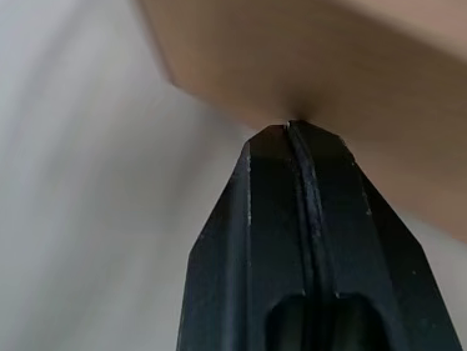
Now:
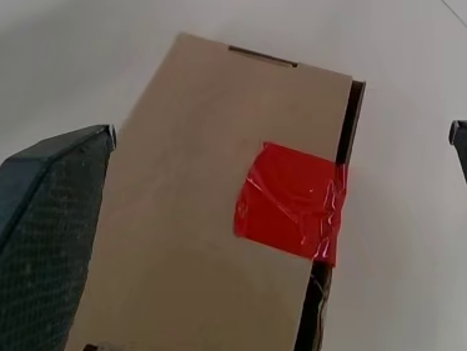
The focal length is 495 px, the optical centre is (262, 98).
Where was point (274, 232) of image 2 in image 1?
out of view
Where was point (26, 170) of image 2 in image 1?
on the gripper
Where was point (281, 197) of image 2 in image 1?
out of view
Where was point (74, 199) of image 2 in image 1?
on the gripper
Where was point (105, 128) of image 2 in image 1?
on the gripper
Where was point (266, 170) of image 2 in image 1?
out of view
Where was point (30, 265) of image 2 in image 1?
on the gripper
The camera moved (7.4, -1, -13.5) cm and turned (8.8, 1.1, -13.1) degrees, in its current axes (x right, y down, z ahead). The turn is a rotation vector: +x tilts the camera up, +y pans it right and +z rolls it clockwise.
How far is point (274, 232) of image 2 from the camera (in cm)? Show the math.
In image 1: out of view, so can't triangulate
Depth by eye ≈ 17.6 cm
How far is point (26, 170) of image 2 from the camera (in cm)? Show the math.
In image 1: it moves with the camera, so can't triangulate
Depth by eye ≈ 7.2 cm
